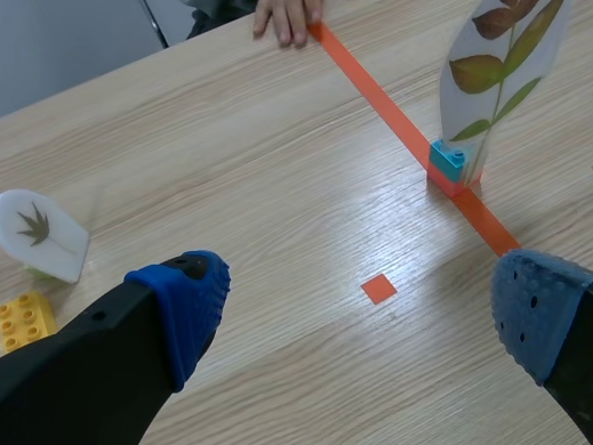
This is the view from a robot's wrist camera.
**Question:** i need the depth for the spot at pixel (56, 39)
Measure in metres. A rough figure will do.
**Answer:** Approximately 1.06 metres.

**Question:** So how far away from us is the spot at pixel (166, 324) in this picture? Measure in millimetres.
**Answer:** Looks like 98 millimetres.

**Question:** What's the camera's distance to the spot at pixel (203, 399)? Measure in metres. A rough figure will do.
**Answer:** Looks like 0.31 metres.

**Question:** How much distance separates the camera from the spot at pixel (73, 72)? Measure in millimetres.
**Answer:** About 1129 millimetres.

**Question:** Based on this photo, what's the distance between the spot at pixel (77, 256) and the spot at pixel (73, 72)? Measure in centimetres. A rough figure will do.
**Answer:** That's roughly 91 centimetres.

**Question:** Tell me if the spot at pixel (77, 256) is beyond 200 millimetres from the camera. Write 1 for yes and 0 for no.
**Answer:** 1

